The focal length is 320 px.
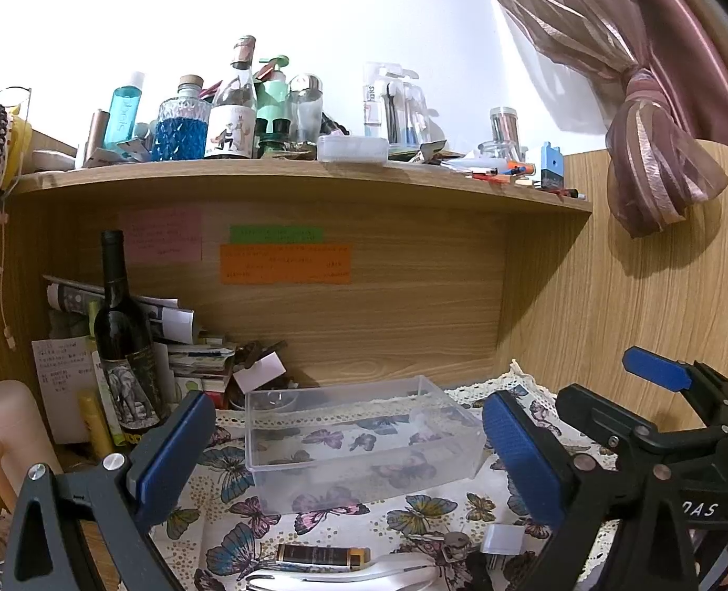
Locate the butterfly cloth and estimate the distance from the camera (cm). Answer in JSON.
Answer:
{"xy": [239, 535], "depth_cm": 22.8}

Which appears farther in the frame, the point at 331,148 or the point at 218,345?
the point at 218,345

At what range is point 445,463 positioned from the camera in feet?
1.024

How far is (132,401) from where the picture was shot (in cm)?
27.0

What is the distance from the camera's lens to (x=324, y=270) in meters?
0.509

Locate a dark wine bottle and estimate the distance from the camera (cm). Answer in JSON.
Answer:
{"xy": [125, 351], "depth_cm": 26.5}

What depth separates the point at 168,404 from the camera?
341 millimetres

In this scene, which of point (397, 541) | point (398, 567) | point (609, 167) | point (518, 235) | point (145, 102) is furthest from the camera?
point (518, 235)

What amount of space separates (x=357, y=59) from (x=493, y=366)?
2.179ft

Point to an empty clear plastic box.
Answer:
[356,437]

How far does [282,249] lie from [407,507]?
395 mm

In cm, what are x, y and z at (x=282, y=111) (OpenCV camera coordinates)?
(-10.5, -24.4, 36.7)

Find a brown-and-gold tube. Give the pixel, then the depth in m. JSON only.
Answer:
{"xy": [320, 556], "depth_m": 0.211}

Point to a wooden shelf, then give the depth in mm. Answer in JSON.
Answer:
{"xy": [296, 178], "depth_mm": 281}

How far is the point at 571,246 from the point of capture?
437mm

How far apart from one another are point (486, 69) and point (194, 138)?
24.46 inches

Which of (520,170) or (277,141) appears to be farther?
(520,170)

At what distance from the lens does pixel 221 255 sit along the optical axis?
456mm

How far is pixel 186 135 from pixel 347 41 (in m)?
0.398

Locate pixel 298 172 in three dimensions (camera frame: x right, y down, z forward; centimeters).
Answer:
(-5.7, -10.9, 26.7)

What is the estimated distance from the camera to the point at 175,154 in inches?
10.13

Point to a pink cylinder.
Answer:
(12,434)

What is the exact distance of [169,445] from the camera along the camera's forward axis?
7.0 centimetres
